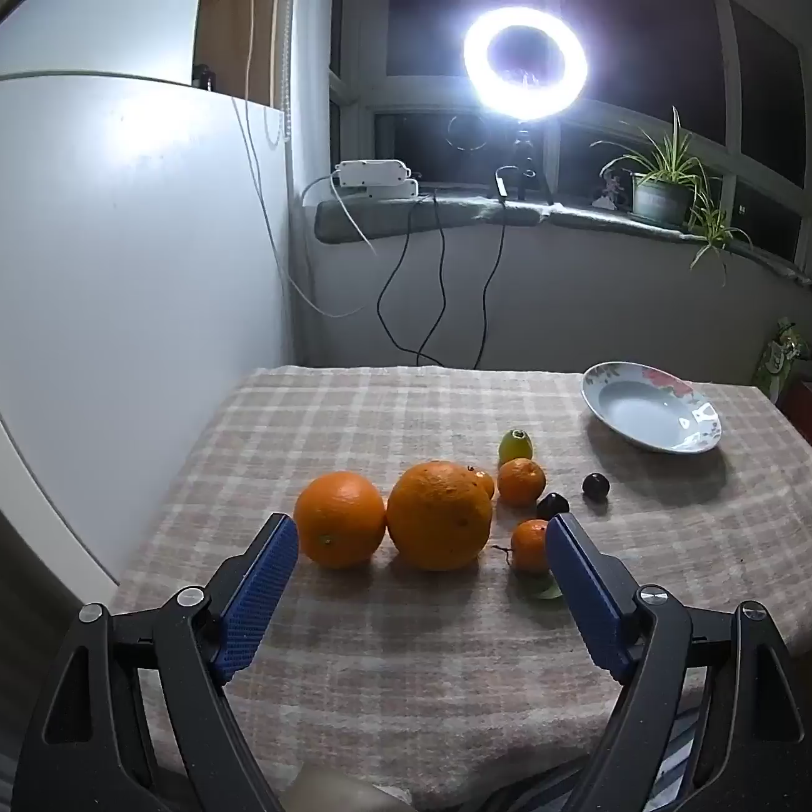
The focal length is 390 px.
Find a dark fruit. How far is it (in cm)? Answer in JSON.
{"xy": [552, 503], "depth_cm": 28.3}
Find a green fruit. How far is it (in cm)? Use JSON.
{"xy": [514, 444], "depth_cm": 33.4}
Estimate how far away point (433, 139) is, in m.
1.18
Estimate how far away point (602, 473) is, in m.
0.34
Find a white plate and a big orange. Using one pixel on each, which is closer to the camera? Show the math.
White plate: at (646, 404), depth ≈ 41.4 cm
Big orange: at (437, 503), depth ≈ 23.1 cm
Comparison: 23.1 < 41.4
Closer to the camera: big orange
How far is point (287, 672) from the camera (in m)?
0.19
